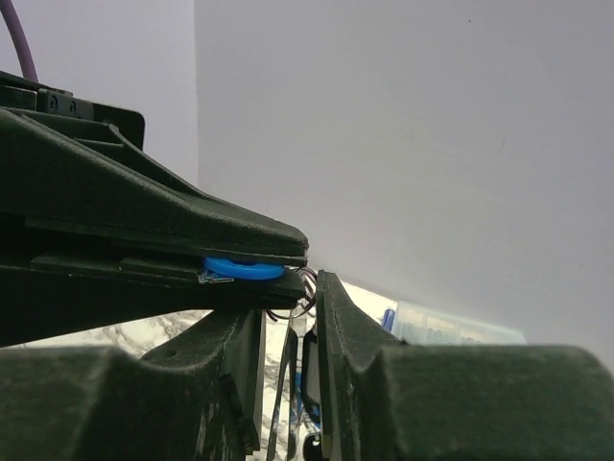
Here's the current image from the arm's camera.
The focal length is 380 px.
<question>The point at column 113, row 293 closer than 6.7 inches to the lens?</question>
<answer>yes</answer>
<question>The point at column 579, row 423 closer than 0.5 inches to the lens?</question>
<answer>no</answer>
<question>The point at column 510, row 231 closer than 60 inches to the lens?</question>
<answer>yes</answer>
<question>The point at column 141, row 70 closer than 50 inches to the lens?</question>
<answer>yes</answer>
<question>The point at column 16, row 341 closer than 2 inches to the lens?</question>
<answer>no</answer>
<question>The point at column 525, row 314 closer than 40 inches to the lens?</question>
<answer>yes</answer>
